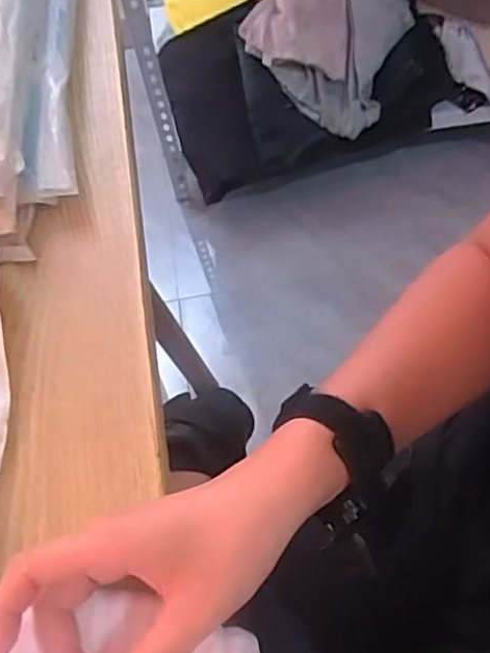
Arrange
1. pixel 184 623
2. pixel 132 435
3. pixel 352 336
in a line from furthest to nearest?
pixel 352 336 → pixel 132 435 → pixel 184 623

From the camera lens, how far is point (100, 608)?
11.93 inches

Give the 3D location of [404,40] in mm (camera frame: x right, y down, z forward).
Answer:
(291, -477, 1228)

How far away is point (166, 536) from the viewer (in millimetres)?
269

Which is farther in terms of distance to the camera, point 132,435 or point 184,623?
point 132,435

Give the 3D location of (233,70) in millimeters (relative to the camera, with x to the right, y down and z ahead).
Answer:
(-8, -426, 1261)

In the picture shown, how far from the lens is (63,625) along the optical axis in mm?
279

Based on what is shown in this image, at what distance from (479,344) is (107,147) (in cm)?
29.2

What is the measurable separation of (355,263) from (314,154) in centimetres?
21.5

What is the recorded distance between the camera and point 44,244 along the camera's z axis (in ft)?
1.480

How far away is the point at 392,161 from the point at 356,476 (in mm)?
1190

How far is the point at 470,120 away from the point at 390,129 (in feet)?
0.546

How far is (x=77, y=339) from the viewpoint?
1.369ft

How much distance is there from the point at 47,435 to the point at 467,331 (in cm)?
25.7

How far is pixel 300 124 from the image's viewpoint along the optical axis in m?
1.269

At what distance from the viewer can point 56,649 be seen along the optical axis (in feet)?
0.898

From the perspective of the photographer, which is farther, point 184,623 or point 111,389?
point 111,389

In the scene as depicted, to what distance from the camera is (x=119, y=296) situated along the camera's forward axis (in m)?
0.430

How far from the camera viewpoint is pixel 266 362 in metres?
1.243

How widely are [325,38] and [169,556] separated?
1170mm

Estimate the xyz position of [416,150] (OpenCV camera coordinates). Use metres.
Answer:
(0.371, -0.345, 1.411)

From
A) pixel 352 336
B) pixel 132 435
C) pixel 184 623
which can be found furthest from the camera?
pixel 352 336
